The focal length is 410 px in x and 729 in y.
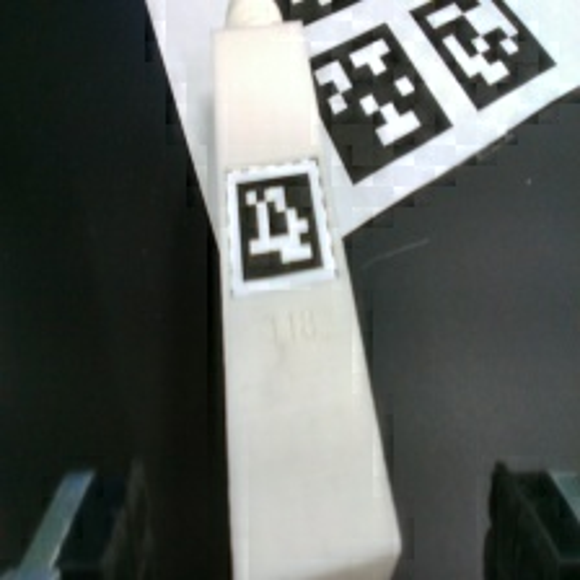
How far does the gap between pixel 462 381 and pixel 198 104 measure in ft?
0.383

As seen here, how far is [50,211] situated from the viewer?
0.145m

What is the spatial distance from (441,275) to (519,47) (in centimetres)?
9.5

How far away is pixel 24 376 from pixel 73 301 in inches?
0.72

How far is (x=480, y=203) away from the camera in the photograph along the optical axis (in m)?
0.151

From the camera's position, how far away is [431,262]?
14.0cm

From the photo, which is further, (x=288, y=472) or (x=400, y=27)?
(x=400, y=27)

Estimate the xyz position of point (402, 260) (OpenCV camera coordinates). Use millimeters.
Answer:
(37, -5, 140)

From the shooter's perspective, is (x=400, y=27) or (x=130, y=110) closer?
(x=130, y=110)

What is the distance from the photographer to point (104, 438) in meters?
0.114

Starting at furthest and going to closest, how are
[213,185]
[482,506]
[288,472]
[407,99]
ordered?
[407,99]
[213,185]
[482,506]
[288,472]

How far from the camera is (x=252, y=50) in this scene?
129 mm

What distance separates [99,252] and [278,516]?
94mm

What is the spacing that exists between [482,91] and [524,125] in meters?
0.018

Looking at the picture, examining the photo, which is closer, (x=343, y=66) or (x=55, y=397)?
(x=55, y=397)

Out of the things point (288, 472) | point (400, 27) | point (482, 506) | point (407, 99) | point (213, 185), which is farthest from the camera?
point (400, 27)

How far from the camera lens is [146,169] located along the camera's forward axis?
15.4 cm

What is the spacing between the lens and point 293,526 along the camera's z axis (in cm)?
7.4

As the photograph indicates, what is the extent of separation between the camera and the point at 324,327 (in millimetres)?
90

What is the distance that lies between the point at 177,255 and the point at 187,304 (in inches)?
0.52

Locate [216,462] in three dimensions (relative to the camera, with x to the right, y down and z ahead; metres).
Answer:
(-0.021, 0.027, 0.112)

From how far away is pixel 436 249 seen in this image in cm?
14.2

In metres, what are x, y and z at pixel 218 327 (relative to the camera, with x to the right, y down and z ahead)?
(-0.024, 0.007, 0.128)
